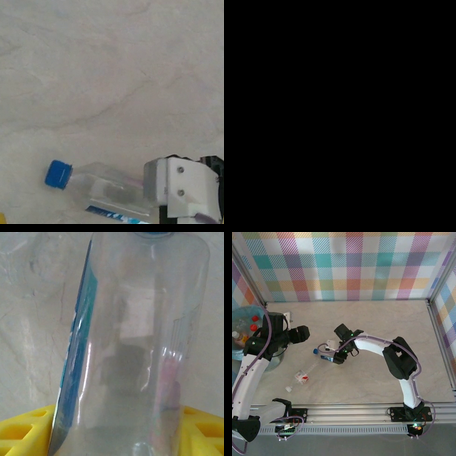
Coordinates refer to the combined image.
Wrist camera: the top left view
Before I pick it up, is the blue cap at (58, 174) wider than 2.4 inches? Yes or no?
no
